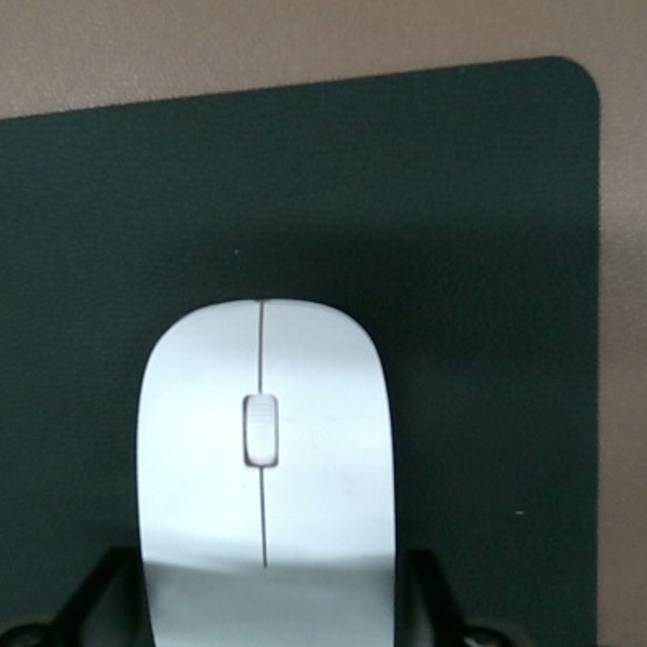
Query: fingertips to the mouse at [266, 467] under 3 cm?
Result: No
